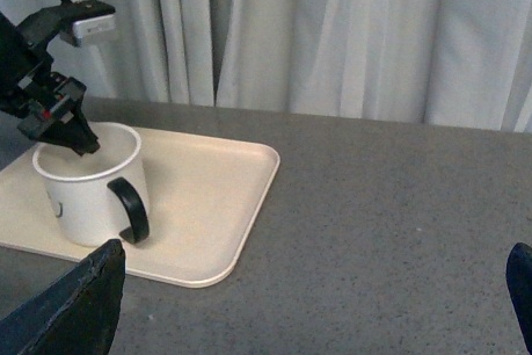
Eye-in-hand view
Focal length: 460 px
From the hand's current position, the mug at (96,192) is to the left.
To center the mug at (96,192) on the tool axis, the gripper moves 16.5 centimeters left and 15.9 centimeters down.
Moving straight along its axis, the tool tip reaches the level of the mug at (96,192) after 25.0 centimeters.
